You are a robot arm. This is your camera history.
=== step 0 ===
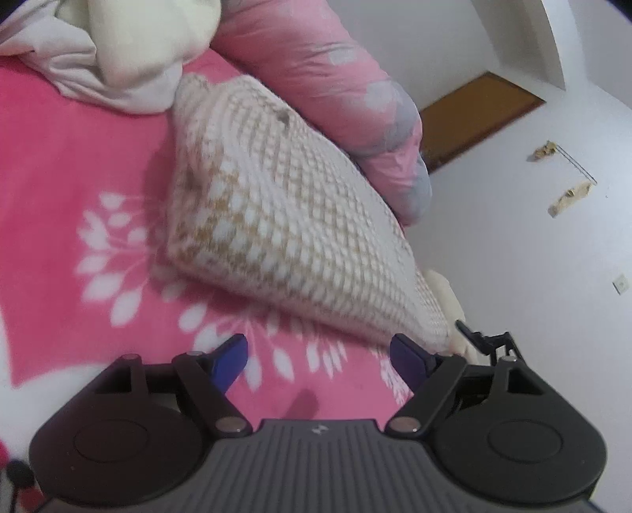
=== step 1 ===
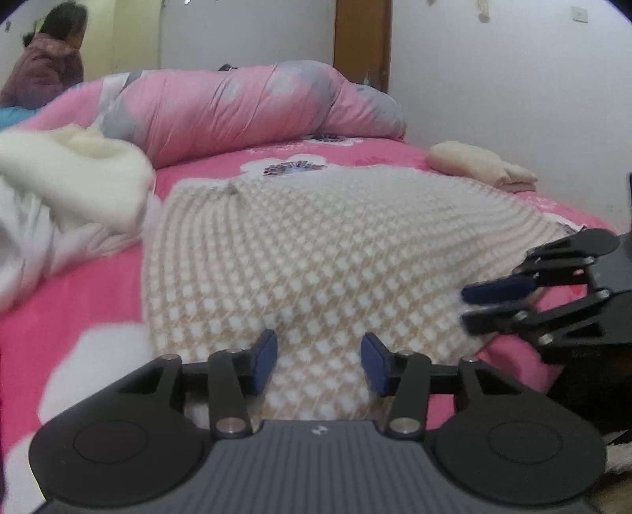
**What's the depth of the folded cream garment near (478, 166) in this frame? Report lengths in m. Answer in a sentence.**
The camera is 0.56 m from the folded cream garment near (478, 166).

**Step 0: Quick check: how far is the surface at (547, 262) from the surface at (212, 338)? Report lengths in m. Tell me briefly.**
Best guess: 1.73 m.

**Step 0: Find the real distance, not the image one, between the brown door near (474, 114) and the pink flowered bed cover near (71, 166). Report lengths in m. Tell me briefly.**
Somewhere around 2.73 m.

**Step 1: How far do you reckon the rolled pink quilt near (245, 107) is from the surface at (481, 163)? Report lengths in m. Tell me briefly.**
Estimated: 0.60 m.

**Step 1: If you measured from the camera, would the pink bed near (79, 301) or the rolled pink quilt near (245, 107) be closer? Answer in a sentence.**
That would be the pink bed.

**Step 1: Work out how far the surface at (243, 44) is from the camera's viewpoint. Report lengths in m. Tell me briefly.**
About 2.13 m.

